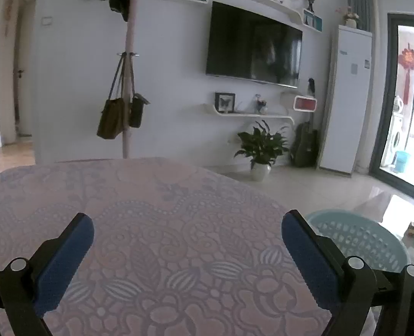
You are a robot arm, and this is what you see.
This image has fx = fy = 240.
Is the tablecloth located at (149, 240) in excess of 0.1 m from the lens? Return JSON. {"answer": true}
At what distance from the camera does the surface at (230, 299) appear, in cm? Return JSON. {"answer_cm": 18.4}
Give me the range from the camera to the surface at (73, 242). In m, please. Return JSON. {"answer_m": 0.081}
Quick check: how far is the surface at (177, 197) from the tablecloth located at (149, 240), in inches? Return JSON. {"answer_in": 3.8}
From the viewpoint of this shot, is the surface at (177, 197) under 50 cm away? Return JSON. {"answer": true}
